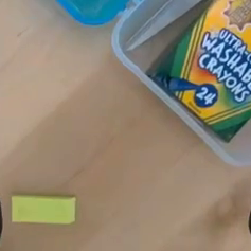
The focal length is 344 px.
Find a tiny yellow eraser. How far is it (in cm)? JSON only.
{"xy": [44, 210], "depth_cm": 27.3}
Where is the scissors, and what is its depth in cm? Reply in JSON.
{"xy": [168, 12], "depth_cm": 24.3}
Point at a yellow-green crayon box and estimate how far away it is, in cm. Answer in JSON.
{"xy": [239, 49], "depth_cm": 21.9}
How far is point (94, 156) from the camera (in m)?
0.27
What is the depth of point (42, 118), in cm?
26.2
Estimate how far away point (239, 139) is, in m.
0.26
